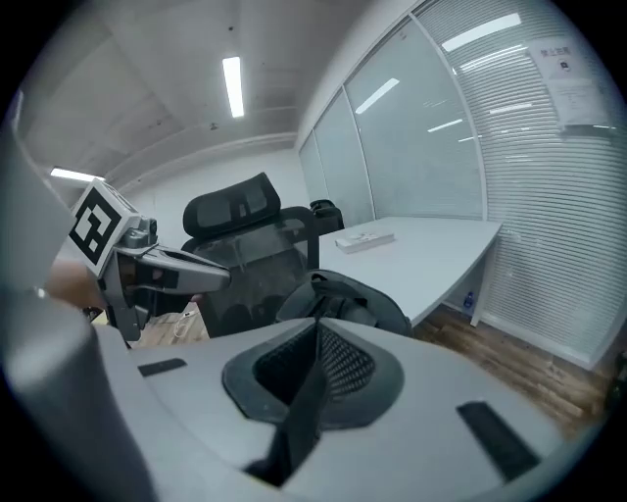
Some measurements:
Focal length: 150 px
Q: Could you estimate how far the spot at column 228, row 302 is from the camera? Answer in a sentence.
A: The spot at column 228, row 302 sits about 0.45 m away.
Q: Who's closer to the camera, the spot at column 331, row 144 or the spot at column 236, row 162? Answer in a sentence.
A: That would be the spot at column 331, row 144.
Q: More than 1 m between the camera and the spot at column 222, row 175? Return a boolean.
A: True
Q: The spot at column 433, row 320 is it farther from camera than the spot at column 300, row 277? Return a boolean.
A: True
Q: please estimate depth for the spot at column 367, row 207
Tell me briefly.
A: 1.60 m.
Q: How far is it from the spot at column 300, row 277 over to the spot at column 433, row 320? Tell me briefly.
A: About 1.12 m, straight-line.
